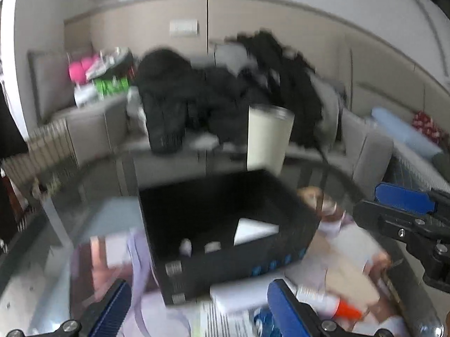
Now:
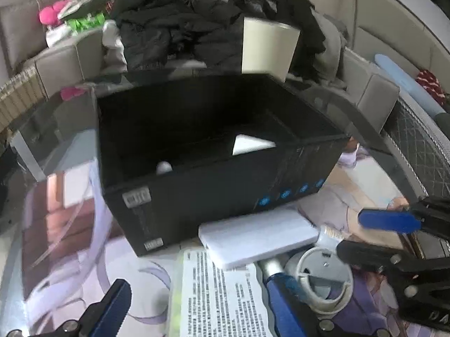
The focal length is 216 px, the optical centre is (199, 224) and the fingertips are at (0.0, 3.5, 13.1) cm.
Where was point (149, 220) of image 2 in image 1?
[178, 283]
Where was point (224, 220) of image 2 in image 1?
[228, 282]
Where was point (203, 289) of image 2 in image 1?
[214, 326]
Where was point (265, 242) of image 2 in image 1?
[256, 297]
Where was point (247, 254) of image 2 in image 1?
[242, 304]
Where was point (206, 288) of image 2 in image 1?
[215, 326]
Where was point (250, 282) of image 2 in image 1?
[245, 322]
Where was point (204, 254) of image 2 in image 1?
[214, 305]
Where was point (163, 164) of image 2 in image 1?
[186, 242]
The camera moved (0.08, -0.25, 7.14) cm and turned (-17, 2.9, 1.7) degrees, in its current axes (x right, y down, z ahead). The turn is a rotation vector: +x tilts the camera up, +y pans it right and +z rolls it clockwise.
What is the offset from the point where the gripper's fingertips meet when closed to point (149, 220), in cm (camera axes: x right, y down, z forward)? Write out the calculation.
In image 1: (178, 283)
Lens distortion: small
Corrected for the turn = (178, 283) rotated by (17, -2.9, -1.7) degrees = (169, 218)
Shift in x = 169 − 149 = 20 px
Pixels from centre = 169 − 199 = -30 px
Depth = (focal length × move right − pixels from centre × move ahead) / shift = (216 × 0.08 − (-30) × 7.14) / 20 = (17.28 − (-214.2)) / 20 = 231.48 / 20 = 11.6 cm
Right of the camera = (x − centre x) × depth / focal length = (149 − 199) × 11.6 / 216 = -2.7 cm
Down from the camera = (y − centre y) × depth / focal length = (220 − 224) × 11.6 / 216 = -0.2 cm
From the fingertips = (right, down, depth) − fingertips = (-2.7, -0.2, 11.6) − (0.0, 3.5, 13.1) = (-2.7, -3.7, -1.5) cm
If I closed now, would that point be between the fingertips? no
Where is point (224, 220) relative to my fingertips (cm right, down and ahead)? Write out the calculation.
In image 1: (228, 282)
Lens distortion: small
Corrected for the turn = (228, 282) rotated by (17, -2.9, -1.7) degrees = (217, 216)
Shift in x = 217 − 224 = -7 px, too small to triangulate
Depth by eye ≈ 15.4 cm
Right of the camera = (x − centre x) × depth / focal length = (224 − 199) × 15.4 / 216 = 1.8 cm
Down from the camera = (y − centre y) × depth / focal length = (220 − 224) × 15.4 / 216 = -0.3 cm
From the fingertips = (right, down, depth) − fingertips = (1.8, -0.3, 15.4) − (0.0, 3.5, 13.1) = (1.8, -3.8, 2.3) cm
If I closed now, would that point be between the fingertips? no
